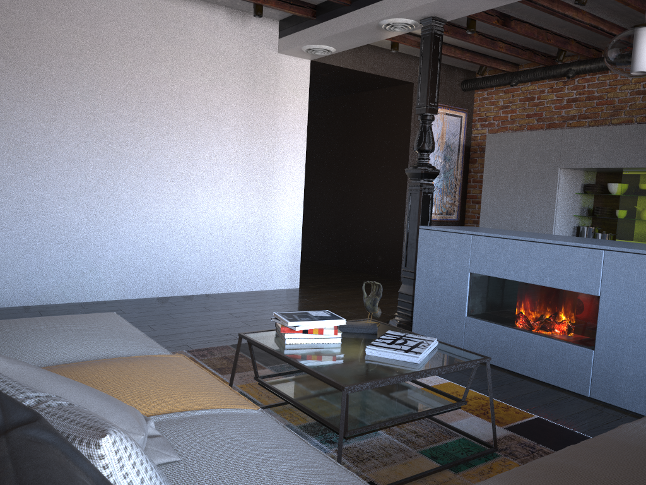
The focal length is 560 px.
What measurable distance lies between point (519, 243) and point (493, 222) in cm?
303

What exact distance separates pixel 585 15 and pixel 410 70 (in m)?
2.21

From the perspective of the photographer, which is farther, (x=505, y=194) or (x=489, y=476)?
(x=505, y=194)

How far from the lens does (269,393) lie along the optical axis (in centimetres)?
285

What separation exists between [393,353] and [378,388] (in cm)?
34

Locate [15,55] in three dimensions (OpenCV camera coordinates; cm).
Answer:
(-237, -147, 431)

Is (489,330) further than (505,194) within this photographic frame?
No

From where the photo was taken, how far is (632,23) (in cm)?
511

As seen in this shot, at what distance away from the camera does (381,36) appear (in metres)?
4.86

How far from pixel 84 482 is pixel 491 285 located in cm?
323

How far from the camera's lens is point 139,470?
0.76 meters

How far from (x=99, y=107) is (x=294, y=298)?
2.44 metres

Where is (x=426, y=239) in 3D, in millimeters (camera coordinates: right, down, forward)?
(739, -51, 4010)

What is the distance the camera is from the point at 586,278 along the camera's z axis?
3.05 m

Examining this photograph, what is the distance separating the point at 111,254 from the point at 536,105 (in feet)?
16.5

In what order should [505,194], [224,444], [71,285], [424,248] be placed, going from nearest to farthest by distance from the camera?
[224,444] → [424,248] → [71,285] → [505,194]

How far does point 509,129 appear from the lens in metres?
6.95

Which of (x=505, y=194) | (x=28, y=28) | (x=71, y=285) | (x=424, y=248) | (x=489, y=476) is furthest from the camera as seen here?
(x=505, y=194)

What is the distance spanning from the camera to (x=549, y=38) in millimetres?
5425

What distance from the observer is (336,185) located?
8013 millimetres

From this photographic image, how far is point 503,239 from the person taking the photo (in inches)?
137

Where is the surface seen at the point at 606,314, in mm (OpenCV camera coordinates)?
(1501, 363, 2961)

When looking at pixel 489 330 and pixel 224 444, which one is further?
pixel 489 330
